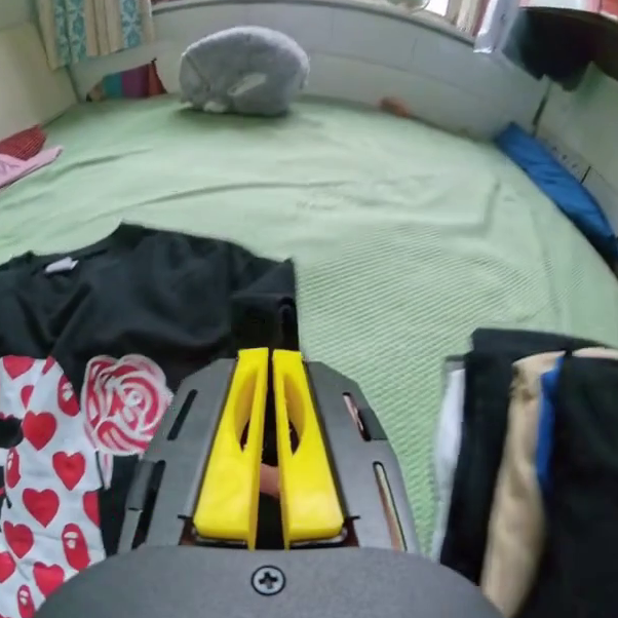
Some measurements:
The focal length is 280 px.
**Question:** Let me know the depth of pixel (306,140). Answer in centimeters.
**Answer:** 66.6 cm.

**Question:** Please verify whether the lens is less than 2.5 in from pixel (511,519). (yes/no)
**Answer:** No.

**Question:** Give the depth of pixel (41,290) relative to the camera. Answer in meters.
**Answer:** 0.262 m.

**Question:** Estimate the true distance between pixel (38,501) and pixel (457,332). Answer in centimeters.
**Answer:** 46.0 cm.

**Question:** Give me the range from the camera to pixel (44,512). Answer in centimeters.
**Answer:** 13.1 cm.

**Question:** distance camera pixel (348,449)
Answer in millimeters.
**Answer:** 72 mm.

